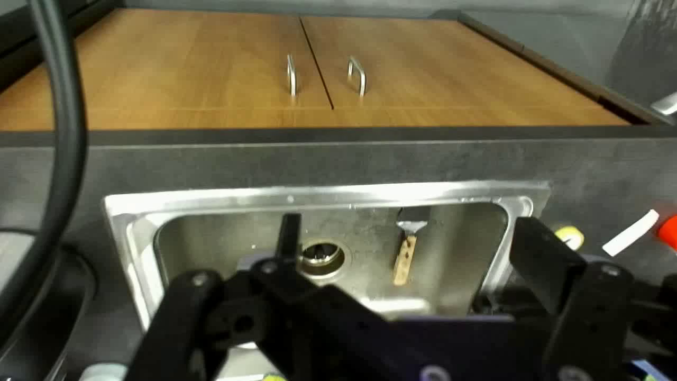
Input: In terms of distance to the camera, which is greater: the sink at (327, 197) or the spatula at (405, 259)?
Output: The spatula
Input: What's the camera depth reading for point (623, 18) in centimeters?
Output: Approx. 114.2 cm
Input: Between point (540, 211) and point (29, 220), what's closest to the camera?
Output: Point (29, 220)
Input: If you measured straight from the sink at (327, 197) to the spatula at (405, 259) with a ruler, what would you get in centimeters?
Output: Approx. 24.7 cm
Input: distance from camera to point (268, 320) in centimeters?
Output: Approx. 11.6 cm
